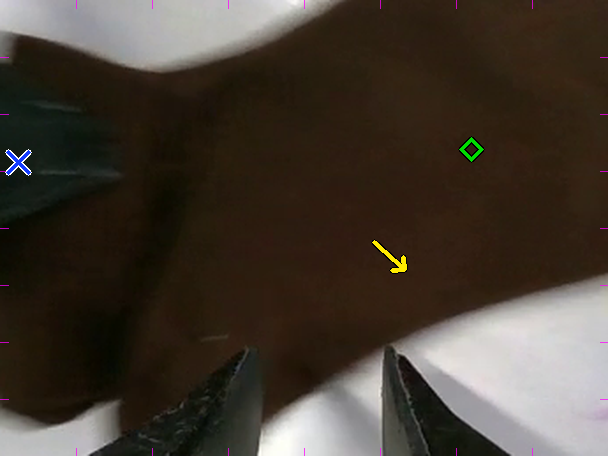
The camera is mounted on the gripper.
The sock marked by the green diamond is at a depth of 15.2 cm.
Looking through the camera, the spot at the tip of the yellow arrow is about 15.7 cm away.
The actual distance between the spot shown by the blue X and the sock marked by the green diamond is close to 9.4 cm.
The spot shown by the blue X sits 14.3 cm from the camera.
